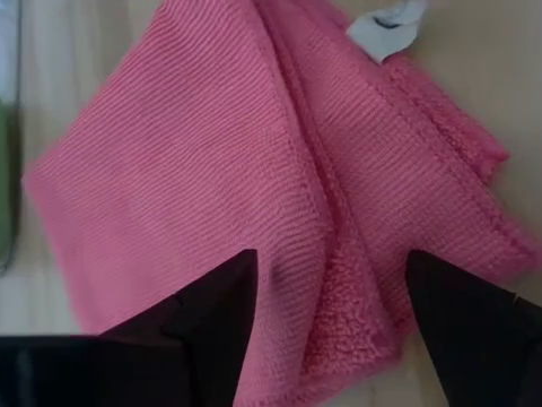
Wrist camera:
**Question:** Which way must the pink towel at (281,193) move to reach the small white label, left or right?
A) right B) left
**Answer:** A) right

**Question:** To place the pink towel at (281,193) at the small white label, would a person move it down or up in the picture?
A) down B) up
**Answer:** B) up

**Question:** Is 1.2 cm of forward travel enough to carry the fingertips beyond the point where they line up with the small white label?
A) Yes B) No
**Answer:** B) No

